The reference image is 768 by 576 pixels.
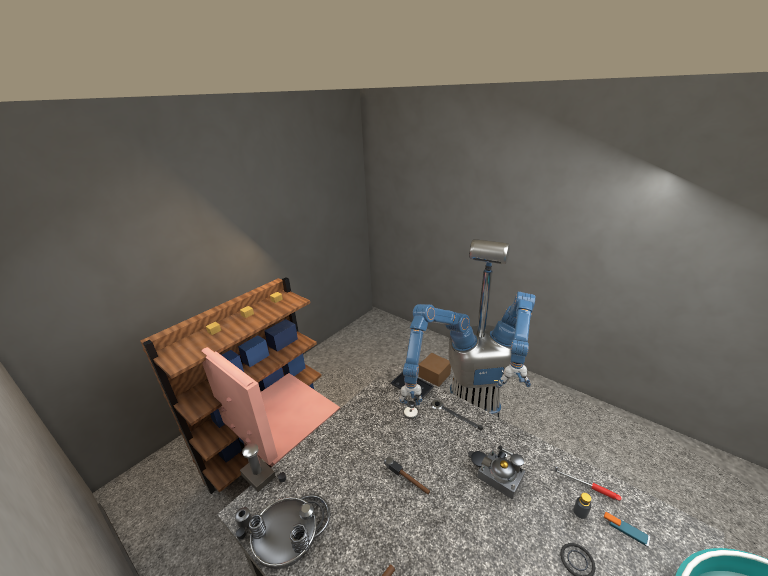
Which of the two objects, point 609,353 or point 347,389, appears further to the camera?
point 347,389

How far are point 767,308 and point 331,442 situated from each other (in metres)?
2.68

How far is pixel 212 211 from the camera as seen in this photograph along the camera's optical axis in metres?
2.61

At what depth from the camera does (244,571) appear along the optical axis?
207.3cm

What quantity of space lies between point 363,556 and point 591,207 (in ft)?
8.24

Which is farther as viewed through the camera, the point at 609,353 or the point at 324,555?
the point at 609,353

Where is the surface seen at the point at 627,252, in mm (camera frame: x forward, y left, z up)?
(2525, -1697, 247)

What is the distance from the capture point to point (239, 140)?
261.3 centimetres

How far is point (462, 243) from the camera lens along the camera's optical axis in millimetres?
3352

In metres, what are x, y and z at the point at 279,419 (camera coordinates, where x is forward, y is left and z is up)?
(2.218, 0.640, -0.805)

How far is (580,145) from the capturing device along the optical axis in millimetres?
2452

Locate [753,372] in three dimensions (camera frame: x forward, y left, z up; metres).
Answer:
(2.337, -2.383, -0.545)

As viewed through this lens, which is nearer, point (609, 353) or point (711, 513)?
point (711, 513)

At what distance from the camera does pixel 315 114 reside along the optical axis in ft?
10.00

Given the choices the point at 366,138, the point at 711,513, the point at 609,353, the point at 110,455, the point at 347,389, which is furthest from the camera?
the point at 366,138

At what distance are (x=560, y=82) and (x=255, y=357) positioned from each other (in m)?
2.69

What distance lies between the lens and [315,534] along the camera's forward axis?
58.61 inches

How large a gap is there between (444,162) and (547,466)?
2.42 m

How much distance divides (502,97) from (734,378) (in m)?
2.49

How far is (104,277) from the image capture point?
221.0cm

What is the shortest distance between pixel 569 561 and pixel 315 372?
73.19 inches

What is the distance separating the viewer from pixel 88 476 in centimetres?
246.5

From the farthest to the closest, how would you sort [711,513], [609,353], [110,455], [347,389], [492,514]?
[347,389], [609,353], [110,455], [711,513], [492,514]
